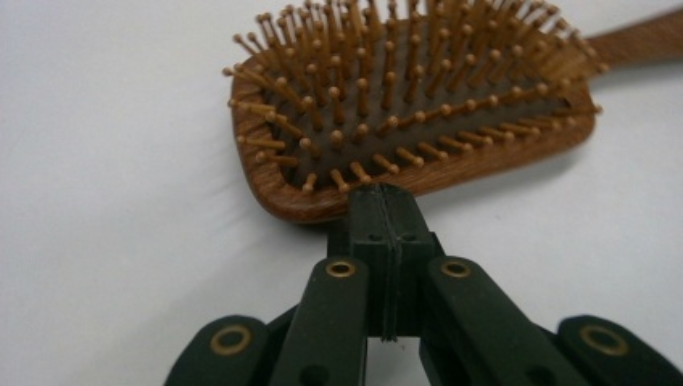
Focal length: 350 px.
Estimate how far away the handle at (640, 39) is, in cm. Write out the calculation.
Physical size ~ 1.6 cm
Opposite edges: (635, 25), (647, 60)
Size in the image = sqrt((647 - 635)**2 + (60 - 25)**2) = 37 px
Distance = focal length * physical size / size in the image = 350 * 1.6 / 37 = 15.1 cm
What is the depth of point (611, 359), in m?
0.051
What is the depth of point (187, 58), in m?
0.167
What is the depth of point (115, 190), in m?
0.131
